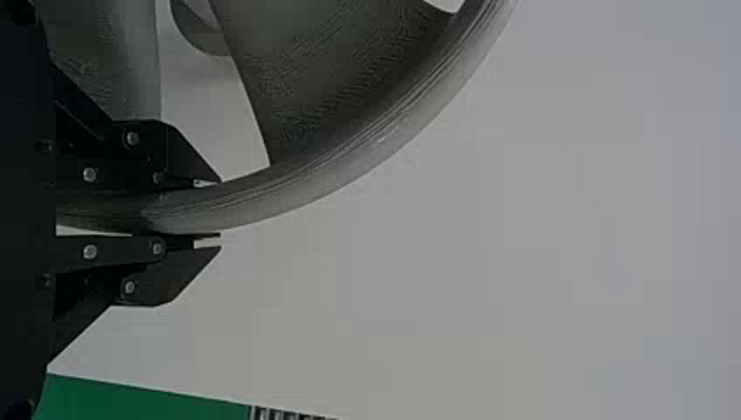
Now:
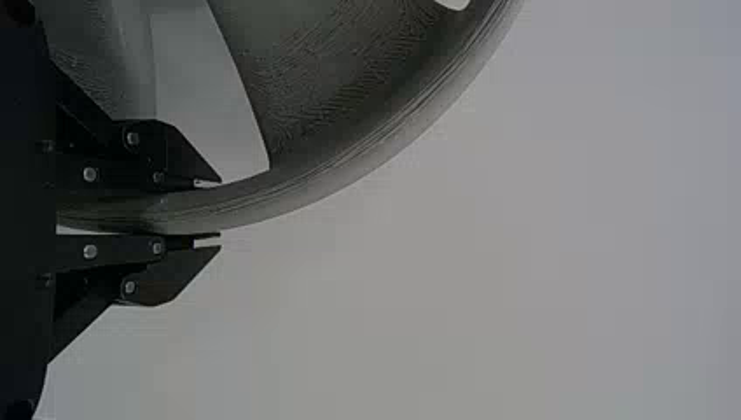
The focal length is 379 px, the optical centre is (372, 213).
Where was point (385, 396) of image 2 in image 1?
[347, 382]
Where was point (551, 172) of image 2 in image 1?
[477, 221]
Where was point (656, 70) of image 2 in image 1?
[553, 153]
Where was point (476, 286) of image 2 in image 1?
[419, 301]
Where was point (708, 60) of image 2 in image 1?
[589, 149]
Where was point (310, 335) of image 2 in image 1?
[293, 331]
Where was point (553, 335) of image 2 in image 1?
[474, 342]
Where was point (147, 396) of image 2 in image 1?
[166, 372]
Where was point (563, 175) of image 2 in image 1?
[485, 224]
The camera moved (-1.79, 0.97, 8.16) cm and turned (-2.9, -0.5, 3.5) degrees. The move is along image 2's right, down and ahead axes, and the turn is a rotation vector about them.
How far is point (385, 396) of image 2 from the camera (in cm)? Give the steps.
Match in image 1: (347, 382)
Lens distortion: small
Corrected for the turn = (347, 382) rotated by (2.9, 0.5, -3.5) degrees = (360, 361)
Parallax in y = 361 - 396 = -35 px
Pixels from centre = 361 - 213 = 148 px
Depth = (focal length * move down - pixels from centre * move ahead) / parallax = (379 * 0.97 - 148 * 8.16) / (-35) = (367.63 - 1207.68) / (-35) = -840.05 / (-35) = 24.0 cm
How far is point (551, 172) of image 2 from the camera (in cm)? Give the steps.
Match in image 1: (477, 221)
Lens distortion: small
Corrected for the turn = (477, 221) rotated by (2.9, 0.5, -3.5) degrees = (480, 195)
Parallax in x = 480 - 551 = -71 px
Pixels from centre = 480 - 372 = 108 px
Depth = (focal length * move right - pixels from centre * move ahead) / parallax = (379 * (-1.79) - 108 * 8.16) / (-71) = (-678.41 - 881.28) / (-71) = -1559.69 / (-71) = 22.0 cm
